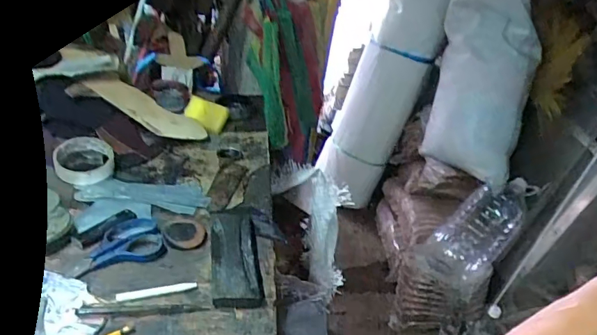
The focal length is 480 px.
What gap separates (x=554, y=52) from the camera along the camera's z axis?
1.778 metres

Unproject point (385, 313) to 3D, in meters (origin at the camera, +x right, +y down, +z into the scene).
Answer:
(0.304, 0.512, 1.684)

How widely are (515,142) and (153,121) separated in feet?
4.375

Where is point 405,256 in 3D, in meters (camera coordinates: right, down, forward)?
(0.370, 0.307, 1.661)

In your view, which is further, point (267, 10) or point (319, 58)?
point (319, 58)

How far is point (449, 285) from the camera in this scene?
1.577 metres

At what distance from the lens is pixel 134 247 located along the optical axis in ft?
1.903

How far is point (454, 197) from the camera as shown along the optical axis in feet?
6.136

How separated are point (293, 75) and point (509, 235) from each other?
102.0 cm

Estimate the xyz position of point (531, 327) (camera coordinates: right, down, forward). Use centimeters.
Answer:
(15.9, 10.8, 32.6)

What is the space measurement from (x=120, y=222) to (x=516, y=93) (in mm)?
1523

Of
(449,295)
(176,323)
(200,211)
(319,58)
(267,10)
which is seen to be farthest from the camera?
(449,295)

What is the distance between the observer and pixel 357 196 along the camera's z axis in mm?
2095

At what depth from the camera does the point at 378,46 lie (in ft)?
6.020

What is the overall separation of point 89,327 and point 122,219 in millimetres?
168

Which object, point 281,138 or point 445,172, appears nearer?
point 281,138

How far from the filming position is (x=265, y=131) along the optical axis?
0.910 m

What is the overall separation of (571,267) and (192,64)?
1410 millimetres

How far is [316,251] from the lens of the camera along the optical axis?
3.096 ft

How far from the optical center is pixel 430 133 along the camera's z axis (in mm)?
1798

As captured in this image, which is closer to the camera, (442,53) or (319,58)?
(319,58)

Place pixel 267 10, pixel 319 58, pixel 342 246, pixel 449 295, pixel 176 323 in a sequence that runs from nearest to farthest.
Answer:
pixel 176 323
pixel 267 10
pixel 319 58
pixel 449 295
pixel 342 246

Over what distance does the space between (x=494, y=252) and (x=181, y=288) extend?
1335 millimetres
